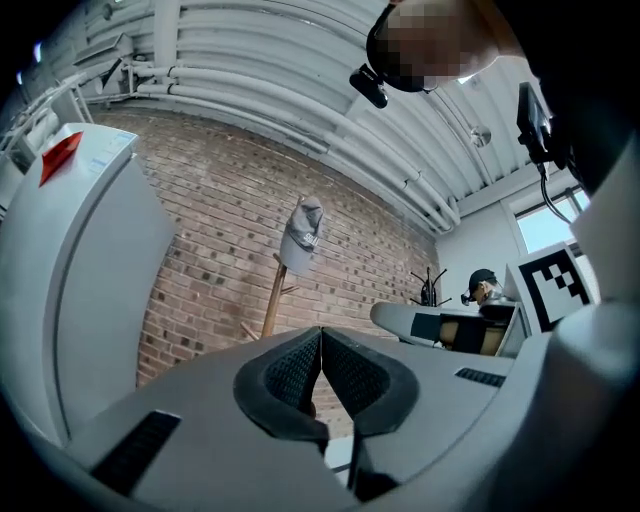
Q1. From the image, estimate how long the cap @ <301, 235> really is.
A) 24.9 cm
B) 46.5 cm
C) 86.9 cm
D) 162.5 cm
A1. A) 24.9 cm

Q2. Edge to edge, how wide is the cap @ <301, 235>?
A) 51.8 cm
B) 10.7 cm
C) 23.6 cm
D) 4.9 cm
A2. B) 10.7 cm

